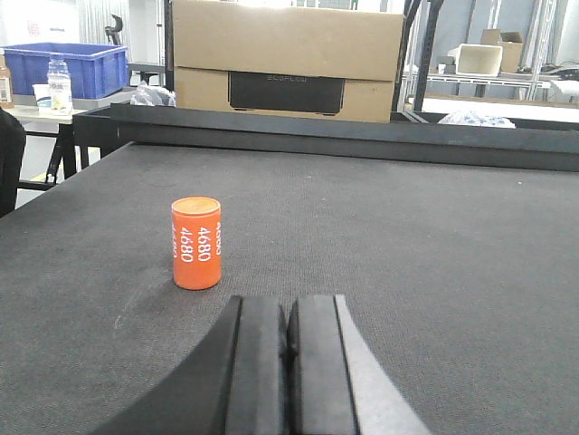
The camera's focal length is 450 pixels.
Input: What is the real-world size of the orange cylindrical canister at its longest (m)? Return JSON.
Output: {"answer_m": 0.086}
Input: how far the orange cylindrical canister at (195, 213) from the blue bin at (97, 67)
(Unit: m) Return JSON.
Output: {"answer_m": 1.186}
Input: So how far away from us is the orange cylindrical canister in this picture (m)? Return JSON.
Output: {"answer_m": 0.393}
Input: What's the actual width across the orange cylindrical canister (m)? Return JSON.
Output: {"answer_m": 0.042}
